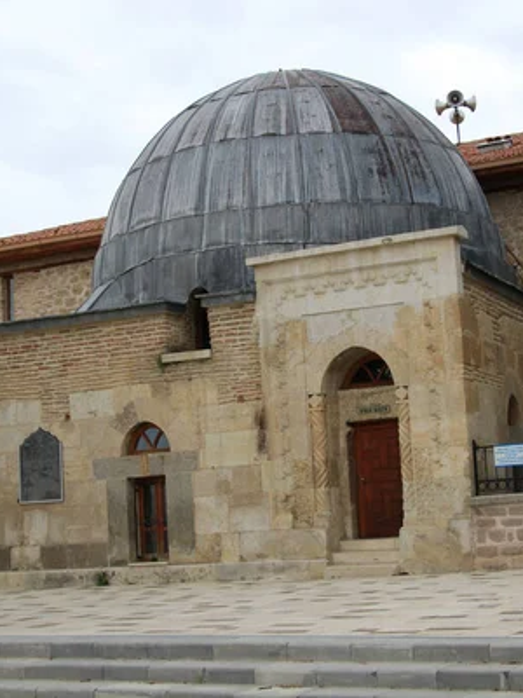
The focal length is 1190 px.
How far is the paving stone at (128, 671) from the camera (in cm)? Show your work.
Endpoints: (103, 669), (147, 670)
Real size ≈ 33.3 cm
Size in pixels = √((147 - 103)² + (670 - 669)²) = 44 px
Distance from the camera = focal length · real size / size in pixels = 1190 · 33.3 / 44 = 900.6 cm
